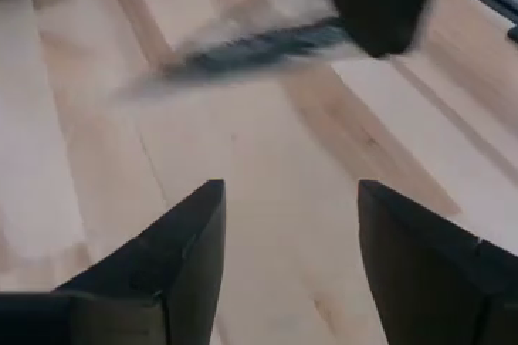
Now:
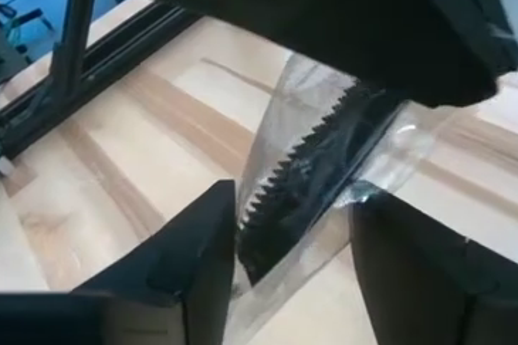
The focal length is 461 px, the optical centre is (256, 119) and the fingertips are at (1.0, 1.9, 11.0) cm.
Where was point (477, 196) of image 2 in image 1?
[516, 181]
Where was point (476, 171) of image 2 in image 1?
out of view
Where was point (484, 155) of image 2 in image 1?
out of view
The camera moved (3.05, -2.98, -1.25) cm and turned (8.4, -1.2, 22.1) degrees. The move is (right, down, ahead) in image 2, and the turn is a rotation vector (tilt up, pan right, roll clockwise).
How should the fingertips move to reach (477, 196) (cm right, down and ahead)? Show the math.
Same point in image 1: (516, 181)
Lens distortion: small
With the camera's turn undone = (516, 181) rotated by (-8.4, 1.2, -22.1) degrees = (550, 142)
Shift in x = 550 − 477 = 73 px
Pixels from centre = 550 − 256 = 294 px
Depth = (focal length × move right − pixels from centre × move ahead) ÷ shift = (461 × 3.05 − 294 × (-1.25)) ÷ 73 = (1406.05 − (-367.5)) ÷ 73 = 1773.55 ÷ 73 = 24.3 cm
Right of the camera = (x − centre x) × depth ÷ focal length = (477 − 256) × 24.3 ÷ 461 = 11.6 cm
Down from the camera = (y − centre y) × depth ÷ focal length = (196 − 119) × 24.3 ÷ 461 = 4.1 cm
Offset = (right, down, depth) − fingertips = (11.6, 4.1, 24.3) − (1.0, 1.9, 11.0) = (10.6, 2.2, 13.3) cm
Between the fingers? no
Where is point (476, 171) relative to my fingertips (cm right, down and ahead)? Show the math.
Same point in image 1: out of view, so can't triangulate
Depth by eye ≈ 25.7 cm
Right of the camera = (x − centre x) × depth ÷ focal length = (476 − 256) × 25.7 ÷ 461 = 12.3 cm
Down from the camera = (y − centre y) × depth ÷ focal length = (171 − 119) × 25.7 ÷ 461 = 2.9 cm
Offset = (right, down, depth) − fingertips = (12.3, 2.9, 25.7) − (1.0, 1.9, 11.0) = (11.3, 1.0, 14.7) cm
Between the fingers? no
